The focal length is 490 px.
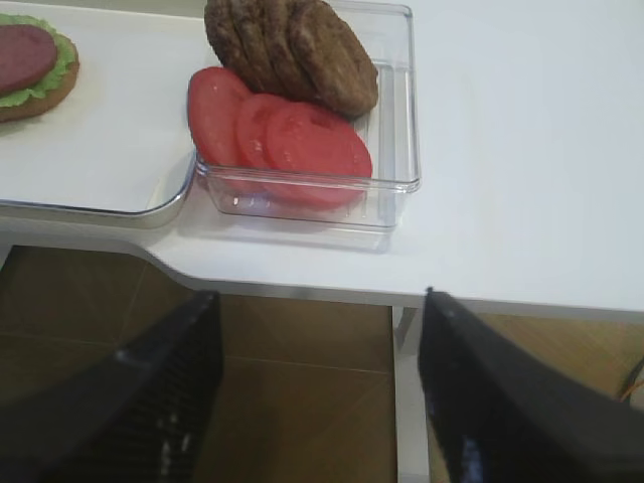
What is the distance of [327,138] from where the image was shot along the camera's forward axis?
1.104 ft

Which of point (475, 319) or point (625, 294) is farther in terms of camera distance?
point (625, 294)

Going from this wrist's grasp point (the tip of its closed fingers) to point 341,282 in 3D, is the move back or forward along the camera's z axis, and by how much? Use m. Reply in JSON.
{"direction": "forward", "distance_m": 0.178}

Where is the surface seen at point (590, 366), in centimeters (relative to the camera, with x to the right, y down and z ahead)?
(59.9, 31.7, 111.7)

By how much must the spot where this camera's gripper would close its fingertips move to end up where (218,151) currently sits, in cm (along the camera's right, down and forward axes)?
(-6.1, -6.9, 16.3)

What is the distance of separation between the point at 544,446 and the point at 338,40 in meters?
0.349

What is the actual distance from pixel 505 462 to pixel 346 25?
36.5cm

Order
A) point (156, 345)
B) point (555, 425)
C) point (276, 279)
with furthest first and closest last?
point (276, 279) → point (156, 345) → point (555, 425)

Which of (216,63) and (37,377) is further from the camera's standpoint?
(37,377)

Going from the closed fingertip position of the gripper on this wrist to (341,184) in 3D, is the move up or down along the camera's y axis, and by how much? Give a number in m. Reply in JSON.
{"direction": "up", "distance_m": 0.050}

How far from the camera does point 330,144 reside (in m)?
0.334

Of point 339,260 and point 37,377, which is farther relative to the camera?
point 37,377

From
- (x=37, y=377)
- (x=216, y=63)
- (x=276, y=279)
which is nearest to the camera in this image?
(x=276, y=279)

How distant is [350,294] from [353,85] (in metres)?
0.155

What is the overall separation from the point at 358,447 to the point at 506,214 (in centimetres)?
79.1

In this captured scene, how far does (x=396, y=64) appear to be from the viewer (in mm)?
429

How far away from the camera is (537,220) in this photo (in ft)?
1.106

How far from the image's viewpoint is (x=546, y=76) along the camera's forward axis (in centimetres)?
43.1

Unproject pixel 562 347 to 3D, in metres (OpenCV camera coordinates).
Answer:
(0.549, 0.280, 1.141)

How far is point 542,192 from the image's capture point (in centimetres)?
35.3

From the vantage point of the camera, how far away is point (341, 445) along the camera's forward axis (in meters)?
0.989

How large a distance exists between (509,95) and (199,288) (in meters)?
0.297

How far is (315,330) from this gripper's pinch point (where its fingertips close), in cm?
103.4

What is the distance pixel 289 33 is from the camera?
1.088ft

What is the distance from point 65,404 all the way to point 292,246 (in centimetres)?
24.7

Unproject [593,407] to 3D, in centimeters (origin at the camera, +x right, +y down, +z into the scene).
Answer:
(3.7, 2.5, 6.9)

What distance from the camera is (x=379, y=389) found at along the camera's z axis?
3.463 ft
